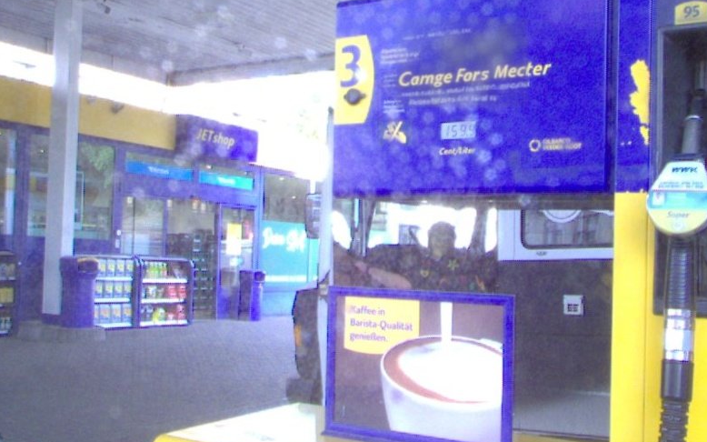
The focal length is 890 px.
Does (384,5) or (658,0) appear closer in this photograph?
(658,0)

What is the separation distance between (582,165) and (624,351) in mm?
3980

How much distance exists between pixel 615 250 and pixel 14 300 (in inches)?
464

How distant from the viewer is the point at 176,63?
16.5m

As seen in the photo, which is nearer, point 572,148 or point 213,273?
point 572,148

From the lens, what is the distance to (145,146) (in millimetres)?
14831

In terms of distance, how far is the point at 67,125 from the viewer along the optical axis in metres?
12.3

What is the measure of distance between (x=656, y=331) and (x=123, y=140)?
426 inches

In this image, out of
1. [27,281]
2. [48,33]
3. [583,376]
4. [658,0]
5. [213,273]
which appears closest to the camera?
[658,0]

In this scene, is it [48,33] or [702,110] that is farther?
[48,33]

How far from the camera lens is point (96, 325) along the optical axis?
12259 mm

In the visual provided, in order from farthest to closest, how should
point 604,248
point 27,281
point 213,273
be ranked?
point 213,273 → point 27,281 → point 604,248

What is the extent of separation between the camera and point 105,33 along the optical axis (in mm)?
14362

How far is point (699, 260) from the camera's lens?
133cm

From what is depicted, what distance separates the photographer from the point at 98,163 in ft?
58.6

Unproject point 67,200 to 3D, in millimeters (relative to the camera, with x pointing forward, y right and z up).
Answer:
(12277, -3993, 267)

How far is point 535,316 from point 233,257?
12.3m

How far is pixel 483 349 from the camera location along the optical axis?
18.3 feet

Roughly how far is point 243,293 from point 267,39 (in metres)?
4.73

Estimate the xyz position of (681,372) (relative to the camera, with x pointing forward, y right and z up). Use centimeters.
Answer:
(507, 183, -82)

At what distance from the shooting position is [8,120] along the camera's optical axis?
12492 millimetres

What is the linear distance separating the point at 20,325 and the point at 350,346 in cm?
813

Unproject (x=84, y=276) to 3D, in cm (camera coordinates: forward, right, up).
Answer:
(1199, -366, -72)
